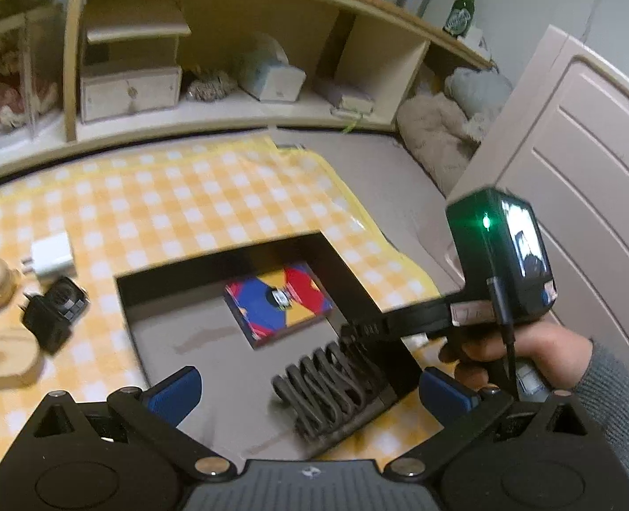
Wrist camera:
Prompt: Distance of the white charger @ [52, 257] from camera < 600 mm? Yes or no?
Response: Yes.

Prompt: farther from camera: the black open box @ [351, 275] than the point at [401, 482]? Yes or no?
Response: Yes.

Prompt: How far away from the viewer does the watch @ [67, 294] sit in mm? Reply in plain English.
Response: Close to 237 mm.

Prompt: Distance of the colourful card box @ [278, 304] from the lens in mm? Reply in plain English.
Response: Somewhere near 310 mm.

